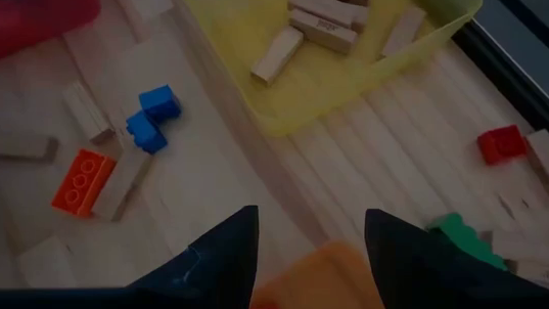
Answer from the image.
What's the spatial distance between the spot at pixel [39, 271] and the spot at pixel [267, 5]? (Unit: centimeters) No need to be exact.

38 centimetres

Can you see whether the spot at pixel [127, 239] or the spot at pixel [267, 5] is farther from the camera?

the spot at pixel [267, 5]

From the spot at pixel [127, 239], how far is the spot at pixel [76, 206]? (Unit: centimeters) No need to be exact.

6 centimetres

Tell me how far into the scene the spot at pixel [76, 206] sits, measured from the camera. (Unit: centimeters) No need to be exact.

33 centimetres

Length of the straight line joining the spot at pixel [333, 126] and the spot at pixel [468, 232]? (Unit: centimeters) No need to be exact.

16 centimetres

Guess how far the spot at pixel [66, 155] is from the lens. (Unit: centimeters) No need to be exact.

36 centimetres

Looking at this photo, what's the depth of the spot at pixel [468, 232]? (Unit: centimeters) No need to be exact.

29 centimetres

